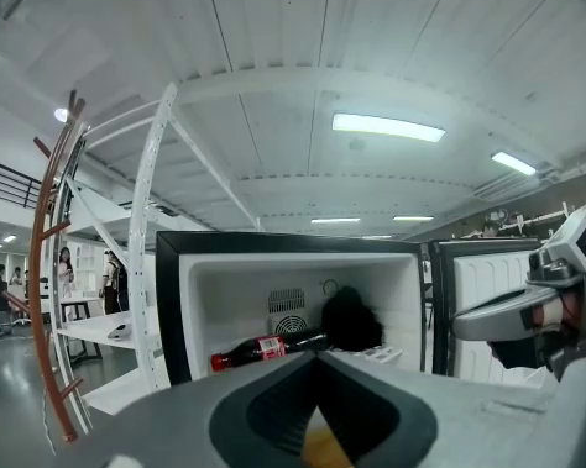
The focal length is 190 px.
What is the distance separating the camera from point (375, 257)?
262mm

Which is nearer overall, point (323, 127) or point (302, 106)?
point (302, 106)

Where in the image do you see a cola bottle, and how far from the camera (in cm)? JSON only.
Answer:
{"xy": [266, 348], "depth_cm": 28.7}

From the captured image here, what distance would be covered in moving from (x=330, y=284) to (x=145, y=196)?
0.643 metres

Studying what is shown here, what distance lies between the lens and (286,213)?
4912 millimetres

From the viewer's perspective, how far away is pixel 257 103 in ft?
5.780

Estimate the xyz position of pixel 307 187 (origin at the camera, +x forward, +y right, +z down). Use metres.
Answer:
(3.575, 0.265, -0.910)

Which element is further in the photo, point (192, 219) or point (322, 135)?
point (322, 135)

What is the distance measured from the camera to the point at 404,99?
5.051 ft

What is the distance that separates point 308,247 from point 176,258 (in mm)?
138

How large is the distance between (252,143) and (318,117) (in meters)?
0.924

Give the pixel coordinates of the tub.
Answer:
(329,453)

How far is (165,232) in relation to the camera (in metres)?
0.157

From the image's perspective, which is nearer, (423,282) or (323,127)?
(423,282)

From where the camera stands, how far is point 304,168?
3040mm

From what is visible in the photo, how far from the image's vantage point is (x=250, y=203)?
4.257 meters

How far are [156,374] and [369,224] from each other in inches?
196.34

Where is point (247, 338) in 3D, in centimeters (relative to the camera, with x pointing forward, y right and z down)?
(34.3, -9.7, 21.3)

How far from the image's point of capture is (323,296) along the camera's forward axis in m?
0.441
